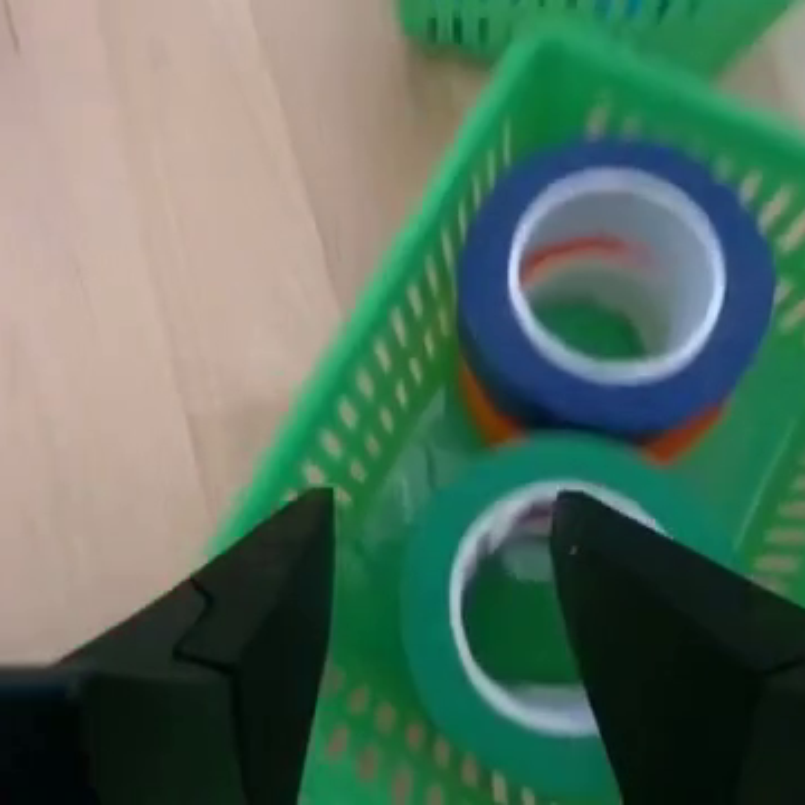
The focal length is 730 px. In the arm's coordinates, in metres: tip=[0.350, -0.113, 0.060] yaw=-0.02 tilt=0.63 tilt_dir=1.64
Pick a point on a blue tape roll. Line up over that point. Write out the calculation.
Blue tape roll: at (638, 405)
Going straight down, the gripper lands at: (450, 538)
Error right in the image: about 0.036 m
Error up in the image: about 0.025 m
Image right, in the arm's axes = (cos(yaw), sin(yaw)) = (cos(-0.02), sin(-0.02)) = (1.000, -0.020)
Image up, in the arm's axes = (-sin(yaw), cos(yaw)) = (0.020, 1.000)
Move = error right * image right + error up * image up = 0.036 * (1.000, -0.020) + 0.025 * (0.020, 1.000) = (0.036, 0.024) m
Goal = tip + move = (0.350, -0.113) + (0.036, 0.024) = (0.386, -0.089) m
Length of the move = sqrt(0.036^2 + 0.024^2) = 0.043 m
Lined up before the move (within 0.02 m)? 0.043 >= 0.02, so no
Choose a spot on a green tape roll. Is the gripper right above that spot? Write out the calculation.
Green tape roll: at (524, 725)
Going straight down, the gripper lands at: (450, 538)
Error right in the image: about 0.013 m
Error up in the image: about -0.032 m
Image right, in the arm's axes = (cos(yaw), sin(yaw)) = (cos(-0.02), sin(-0.02)) = (1.000, -0.020)
Image up, in the arm's axes = (-sin(yaw), cos(yaw)) = (0.020, 1.000)
Move = error right * image right + error up * image up = 0.013 * (1.000, -0.020) + (-0.032) * (0.020, 1.000) = (0.012, -0.032) m
Goal = tip + move = (0.350, -0.113) + (0.012, -0.032) = (0.362, -0.145) m
Length of the move = sqrt(0.012^2 + (-0.032)^2) = 0.034 m
Lined up (within 0.02 m)? 0.034 >= 0.02, so no
